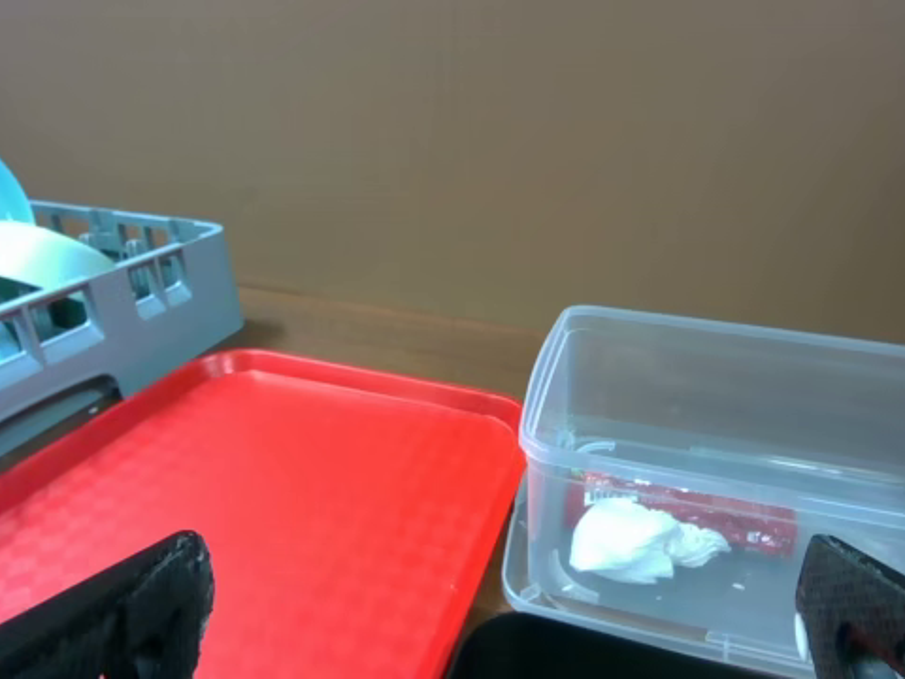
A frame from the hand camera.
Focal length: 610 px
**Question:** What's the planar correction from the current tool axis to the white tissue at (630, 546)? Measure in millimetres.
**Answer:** 58 millimetres to the right, then 138 millimetres down

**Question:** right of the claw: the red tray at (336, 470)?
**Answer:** No

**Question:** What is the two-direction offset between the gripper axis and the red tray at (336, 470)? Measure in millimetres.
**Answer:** 114 millimetres to the left, then 178 millimetres down

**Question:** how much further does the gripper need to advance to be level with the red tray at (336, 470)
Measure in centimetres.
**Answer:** 25.9 centimetres

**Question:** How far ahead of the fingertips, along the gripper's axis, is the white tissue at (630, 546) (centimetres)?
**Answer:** 15.0 centimetres

